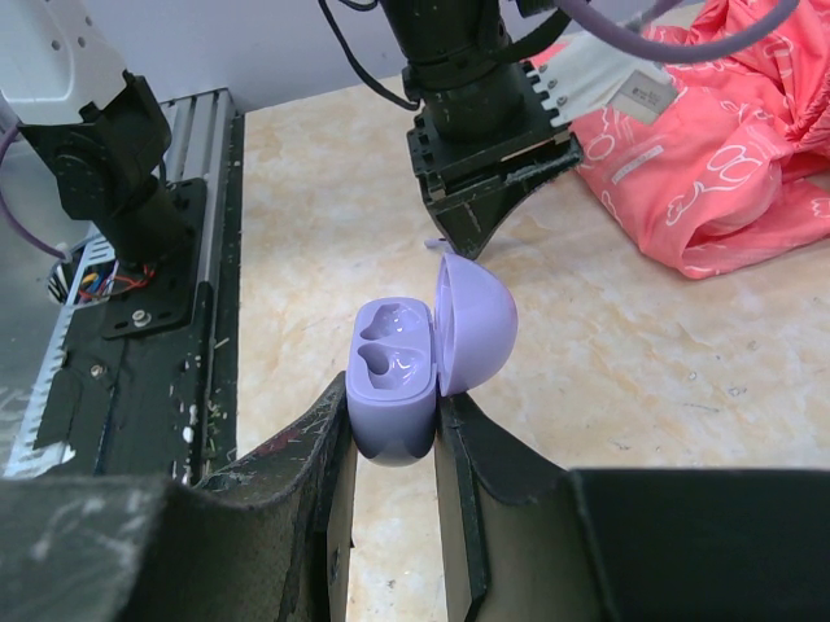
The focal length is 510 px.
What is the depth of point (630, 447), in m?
0.292
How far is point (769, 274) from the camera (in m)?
0.354
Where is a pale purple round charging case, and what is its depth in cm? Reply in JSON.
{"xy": [405, 357], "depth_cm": 12.1}
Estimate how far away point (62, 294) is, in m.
0.446
